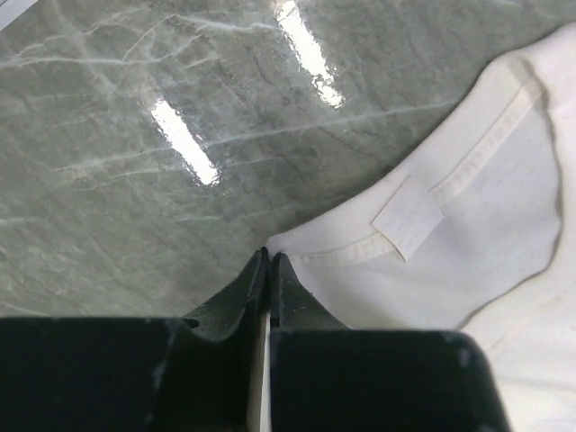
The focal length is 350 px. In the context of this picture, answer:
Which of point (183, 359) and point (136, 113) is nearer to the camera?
point (183, 359)

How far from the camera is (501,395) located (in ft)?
0.672

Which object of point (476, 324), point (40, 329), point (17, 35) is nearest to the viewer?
point (40, 329)

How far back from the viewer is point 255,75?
0.154m

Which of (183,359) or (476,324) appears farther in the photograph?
(476,324)

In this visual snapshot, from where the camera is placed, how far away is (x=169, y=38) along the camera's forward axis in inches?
5.85

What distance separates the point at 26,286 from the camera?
185 mm

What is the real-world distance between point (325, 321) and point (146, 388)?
53mm

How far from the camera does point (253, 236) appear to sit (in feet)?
0.584

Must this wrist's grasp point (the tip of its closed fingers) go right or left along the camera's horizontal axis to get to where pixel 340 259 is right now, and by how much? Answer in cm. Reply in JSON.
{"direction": "right", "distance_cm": 3.3}

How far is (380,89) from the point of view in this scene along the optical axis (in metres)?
0.157

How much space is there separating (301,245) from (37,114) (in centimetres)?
13.5

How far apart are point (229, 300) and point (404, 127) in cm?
11.8

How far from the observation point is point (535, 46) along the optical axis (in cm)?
15.1

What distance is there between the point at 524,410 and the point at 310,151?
20.5cm

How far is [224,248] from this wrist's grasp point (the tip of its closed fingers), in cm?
4.0

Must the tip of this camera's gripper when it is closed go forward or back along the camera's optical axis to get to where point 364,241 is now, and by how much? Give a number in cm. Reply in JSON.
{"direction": "forward", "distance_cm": 2.3}

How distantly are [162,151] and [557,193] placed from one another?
190mm

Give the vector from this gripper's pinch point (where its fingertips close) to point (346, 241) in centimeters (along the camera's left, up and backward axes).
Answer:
(-3.5, 0.6, -2.3)

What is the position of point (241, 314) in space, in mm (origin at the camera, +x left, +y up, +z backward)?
(11, -22, -82)

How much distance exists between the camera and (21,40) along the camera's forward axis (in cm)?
14.8

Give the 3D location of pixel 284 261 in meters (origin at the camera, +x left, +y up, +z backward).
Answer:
(0.001, -0.016, -0.130)

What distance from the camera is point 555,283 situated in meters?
0.182

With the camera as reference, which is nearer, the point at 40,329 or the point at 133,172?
the point at 40,329

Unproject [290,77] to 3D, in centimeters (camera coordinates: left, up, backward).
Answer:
(-0.2, 6.2, -15.5)

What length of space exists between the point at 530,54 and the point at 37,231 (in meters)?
0.245

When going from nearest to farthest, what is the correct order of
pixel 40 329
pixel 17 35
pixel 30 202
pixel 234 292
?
pixel 40 329 → pixel 234 292 → pixel 17 35 → pixel 30 202
